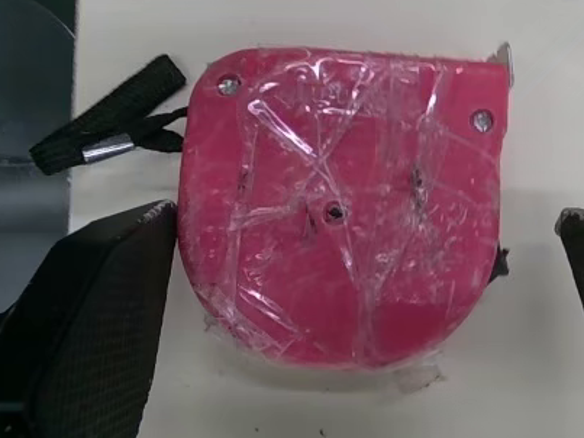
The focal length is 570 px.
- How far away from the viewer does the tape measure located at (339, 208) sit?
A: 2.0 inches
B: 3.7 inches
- B
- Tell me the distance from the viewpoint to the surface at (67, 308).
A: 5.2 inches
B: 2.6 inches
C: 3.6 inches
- B
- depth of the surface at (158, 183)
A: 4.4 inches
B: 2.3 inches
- A
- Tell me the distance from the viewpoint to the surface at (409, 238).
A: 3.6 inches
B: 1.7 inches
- A
